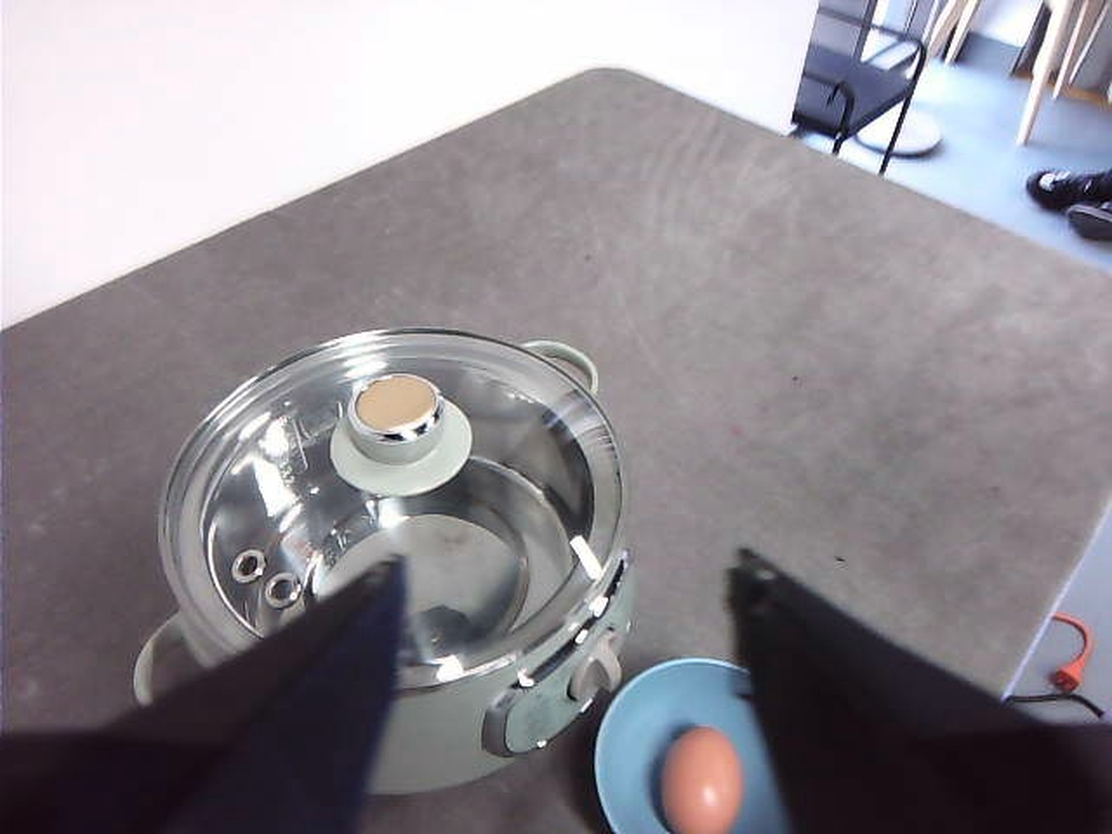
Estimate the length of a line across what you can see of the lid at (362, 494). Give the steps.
True size ≈ 24.2 cm
Opposite edges: (177, 458), (619, 546)
Apparent size = √((619 - 177)² + (546 - 458)²) = 451 px
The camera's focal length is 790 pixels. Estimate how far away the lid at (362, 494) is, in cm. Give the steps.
Depth = focal length × true size / apparent size = 790 × 24.2 / 451 = 42.4 cm
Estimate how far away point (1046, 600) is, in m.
0.544
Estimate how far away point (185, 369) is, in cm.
65.9
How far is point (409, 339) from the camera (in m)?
0.491
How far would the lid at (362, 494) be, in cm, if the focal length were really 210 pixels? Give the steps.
Depth = focal length × true size / apparent size = 210 × 24.2 / 451 = 11.3 cm
